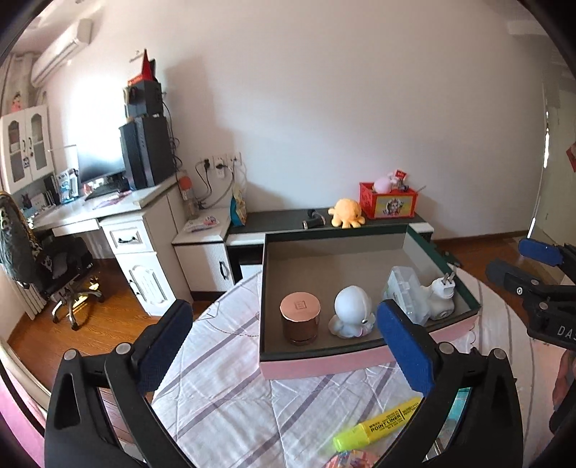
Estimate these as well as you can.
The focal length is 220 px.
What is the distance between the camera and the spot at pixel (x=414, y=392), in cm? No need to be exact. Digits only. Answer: 17
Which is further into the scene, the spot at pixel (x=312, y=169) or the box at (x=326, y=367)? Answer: spot at pixel (x=312, y=169)
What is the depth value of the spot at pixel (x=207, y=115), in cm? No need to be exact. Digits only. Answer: 111
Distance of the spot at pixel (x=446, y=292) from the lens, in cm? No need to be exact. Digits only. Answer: 23
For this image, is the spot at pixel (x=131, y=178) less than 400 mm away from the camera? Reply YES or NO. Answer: NO
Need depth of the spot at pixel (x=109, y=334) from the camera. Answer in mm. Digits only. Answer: 971
